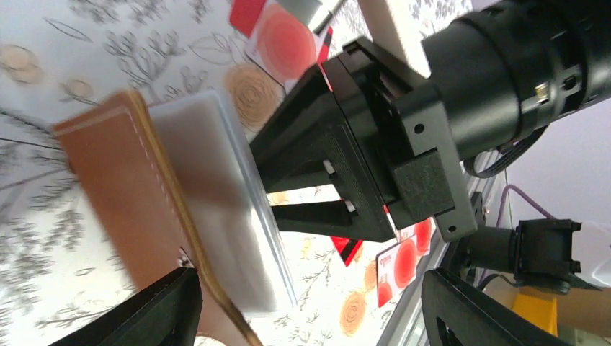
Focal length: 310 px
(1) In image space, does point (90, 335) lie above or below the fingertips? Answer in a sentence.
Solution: Point (90, 335) appears below the fingertips in the image.
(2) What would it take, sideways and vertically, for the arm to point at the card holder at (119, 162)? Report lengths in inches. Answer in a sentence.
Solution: To point right at the card holder, I need to shift 3 in left and 1 in up.
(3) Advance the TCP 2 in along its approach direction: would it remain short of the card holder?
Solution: no
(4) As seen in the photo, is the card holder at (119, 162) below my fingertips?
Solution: No.
